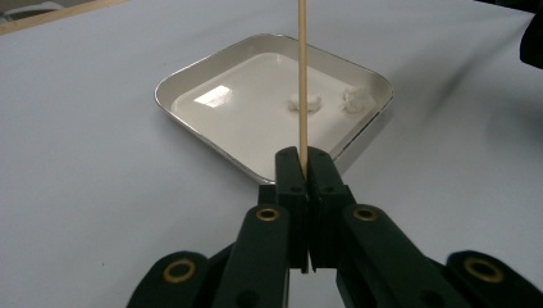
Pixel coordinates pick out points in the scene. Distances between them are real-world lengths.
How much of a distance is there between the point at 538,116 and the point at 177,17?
387 mm

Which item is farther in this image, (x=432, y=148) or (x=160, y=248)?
(x=432, y=148)

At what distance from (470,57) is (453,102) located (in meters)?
0.10

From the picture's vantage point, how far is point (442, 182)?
0.18 meters

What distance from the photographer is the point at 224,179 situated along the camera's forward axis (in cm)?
17.8

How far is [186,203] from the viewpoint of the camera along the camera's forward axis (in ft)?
0.54

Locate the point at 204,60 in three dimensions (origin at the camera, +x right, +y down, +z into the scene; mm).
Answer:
(-57, -80, 241)

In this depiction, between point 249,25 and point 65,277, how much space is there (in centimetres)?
30.7

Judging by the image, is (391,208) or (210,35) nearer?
(391,208)

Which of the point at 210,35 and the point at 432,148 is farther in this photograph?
the point at 210,35

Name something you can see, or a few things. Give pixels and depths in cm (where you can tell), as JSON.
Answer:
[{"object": "white square tray", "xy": [211, 66], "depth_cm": 24.8}, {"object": "thin wooden skewer", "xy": [301, 71]}]

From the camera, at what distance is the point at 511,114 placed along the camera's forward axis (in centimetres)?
23.1

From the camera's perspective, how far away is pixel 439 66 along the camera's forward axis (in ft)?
0.93

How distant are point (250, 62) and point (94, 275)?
0.21 m

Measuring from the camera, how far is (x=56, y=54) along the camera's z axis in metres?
0.28

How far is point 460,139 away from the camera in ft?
0.69

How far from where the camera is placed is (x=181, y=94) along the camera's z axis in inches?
9.11

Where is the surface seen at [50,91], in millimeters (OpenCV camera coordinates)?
(-189, -53, 236)
